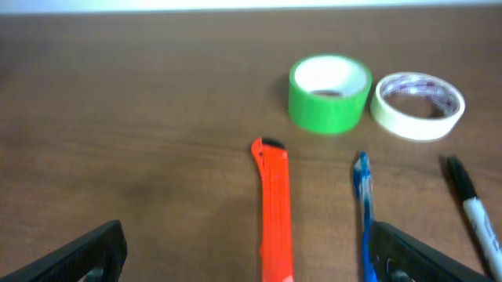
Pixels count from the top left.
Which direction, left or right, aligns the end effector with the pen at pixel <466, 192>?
Right
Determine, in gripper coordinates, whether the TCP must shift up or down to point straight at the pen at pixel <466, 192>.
Down
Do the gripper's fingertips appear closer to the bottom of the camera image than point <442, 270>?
No
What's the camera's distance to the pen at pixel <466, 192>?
~8.7 in
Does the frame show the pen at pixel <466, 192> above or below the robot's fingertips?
Above
